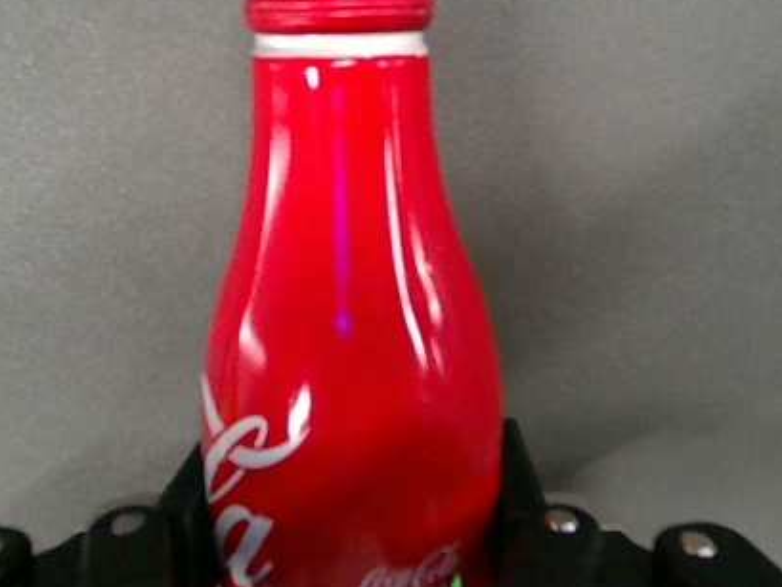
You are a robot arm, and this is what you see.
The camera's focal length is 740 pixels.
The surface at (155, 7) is 0.0 cm above the tabletop.
